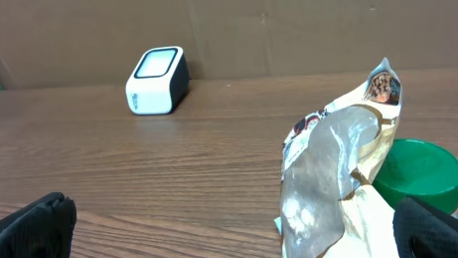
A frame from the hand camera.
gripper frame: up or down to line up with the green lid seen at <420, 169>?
Down.
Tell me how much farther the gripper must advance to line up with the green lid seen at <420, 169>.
4.7 in.
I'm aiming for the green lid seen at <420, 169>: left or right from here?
Right.
